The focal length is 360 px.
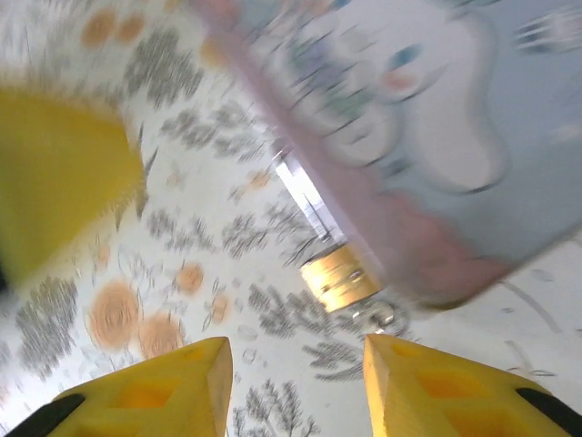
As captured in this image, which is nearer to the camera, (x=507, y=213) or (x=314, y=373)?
(x=507, y=213)

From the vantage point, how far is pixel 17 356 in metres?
0.239

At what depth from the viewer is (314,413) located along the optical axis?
160mm

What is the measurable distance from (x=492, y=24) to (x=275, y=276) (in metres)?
0.138

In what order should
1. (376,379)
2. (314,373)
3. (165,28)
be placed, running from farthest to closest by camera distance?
(165,28) > (314,373) > (376,379)

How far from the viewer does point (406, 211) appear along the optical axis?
9.6cm

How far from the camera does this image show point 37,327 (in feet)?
0.785

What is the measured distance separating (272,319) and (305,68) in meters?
0.119

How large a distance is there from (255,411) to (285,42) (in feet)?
0.534

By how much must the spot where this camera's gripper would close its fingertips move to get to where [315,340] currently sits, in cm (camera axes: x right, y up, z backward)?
(0.9, -2.2, -7.6)

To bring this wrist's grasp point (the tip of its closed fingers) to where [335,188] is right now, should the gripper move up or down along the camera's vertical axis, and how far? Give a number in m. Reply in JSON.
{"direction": "up", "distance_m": 0.044}

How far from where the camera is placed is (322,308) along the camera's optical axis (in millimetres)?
172

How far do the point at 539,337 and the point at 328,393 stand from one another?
0.295 ft

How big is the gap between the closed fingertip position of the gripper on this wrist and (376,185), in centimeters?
5.1

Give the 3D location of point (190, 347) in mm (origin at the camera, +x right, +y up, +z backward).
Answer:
(-24, -31, -84)

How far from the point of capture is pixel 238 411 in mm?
173

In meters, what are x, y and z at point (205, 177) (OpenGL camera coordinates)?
(-0.054, 0.025, -0.219)

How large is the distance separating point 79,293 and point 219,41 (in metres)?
0.189

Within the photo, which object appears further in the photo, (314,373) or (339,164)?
(314,373)

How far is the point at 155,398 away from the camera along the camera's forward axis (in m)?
0.073

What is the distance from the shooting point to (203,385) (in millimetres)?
68

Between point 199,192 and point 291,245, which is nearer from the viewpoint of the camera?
point 291,245

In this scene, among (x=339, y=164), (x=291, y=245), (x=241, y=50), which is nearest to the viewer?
(x=339, y=164)

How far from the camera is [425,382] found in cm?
7.1

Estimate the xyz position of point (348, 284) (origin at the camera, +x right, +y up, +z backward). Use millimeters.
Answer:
(24, -29, -155)

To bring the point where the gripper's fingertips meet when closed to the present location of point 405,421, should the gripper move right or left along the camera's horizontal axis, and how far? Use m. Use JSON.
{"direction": "right", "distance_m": 0.019}

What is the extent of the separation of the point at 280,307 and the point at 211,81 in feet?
0.520
